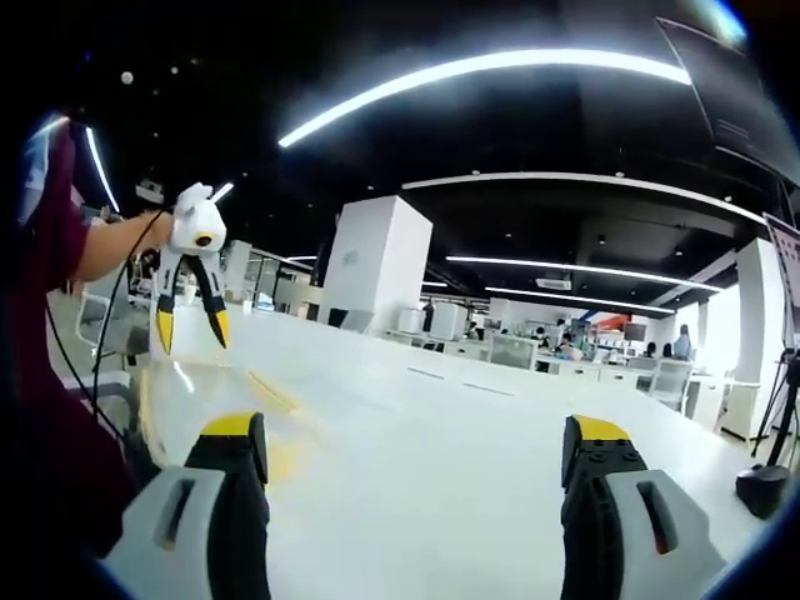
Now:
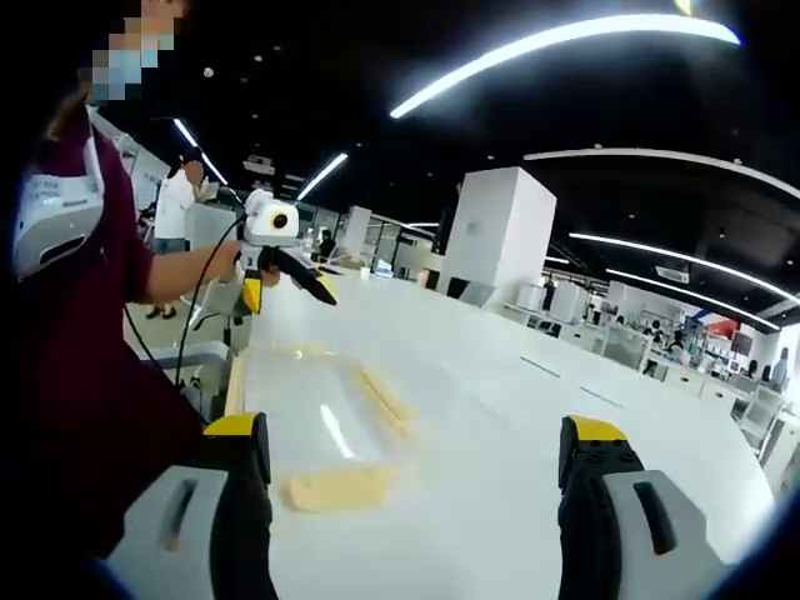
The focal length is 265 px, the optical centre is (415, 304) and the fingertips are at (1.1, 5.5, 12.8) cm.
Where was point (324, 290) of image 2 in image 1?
[218, 325]
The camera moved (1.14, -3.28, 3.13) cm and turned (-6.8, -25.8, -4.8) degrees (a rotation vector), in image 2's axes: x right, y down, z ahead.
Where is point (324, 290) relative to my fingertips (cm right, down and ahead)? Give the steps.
Same point in image 1: (218, 325)
Lens distortion: too large to triangulate
Estimated depth ~ 33.7 cm
Right of the camera ~ -12.0 cm
Down from the camera ~ -1.9 cm
Offset = (right, down, depth) - fingertips = (-12.0, -1.9, 33.7) - (1.1, 5.5, 12.8) = (-13.1, -7.4, 20.9) cm
If I closed now, would that point be between the fingertips? no
